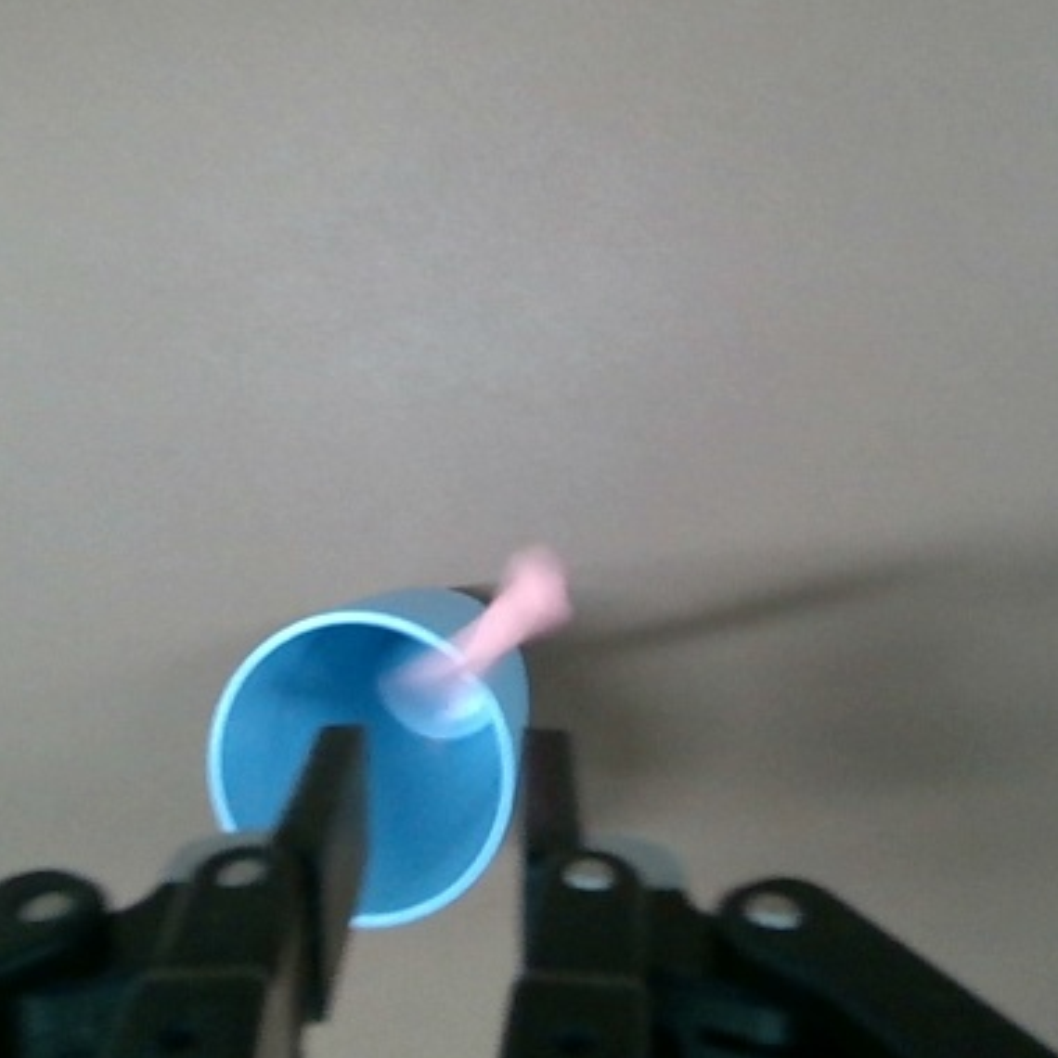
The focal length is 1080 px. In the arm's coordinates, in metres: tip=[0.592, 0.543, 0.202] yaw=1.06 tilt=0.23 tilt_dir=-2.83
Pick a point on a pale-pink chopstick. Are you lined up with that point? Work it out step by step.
Pale-pink chopstick: at (505, 627)
Going straight down, the gripper lands at: (584, 599)
Offset right in the picture ≈ -0.026 m
Offset up in the picture ≈ -0.009 m
Picture right, in the arm's axes = (cos(yaw), sin(yaw)) = (cos(1.06), sin(1.06)) = (0.489, 0.872)
Picture up, in the arm's axes = (-sin(yaw), cos(yaw)) = (-0.872, 0.489)
Move = offset right × picture right + offset up × picture up = -0.026 × (0.489, 0.872) + (-0.009) × (-0.872, 0.489) = (-0.005, -0.027) m
Target = tip + move = (0.592, 0.543) + (-0.005, -0.027) = (0.587, 0.516) m
Distance to move = √((-0.005)² + (-0.027)²) = 0.027 m
Lined up (within 0.02 m)? 0.027 ≥ 0.02, so no
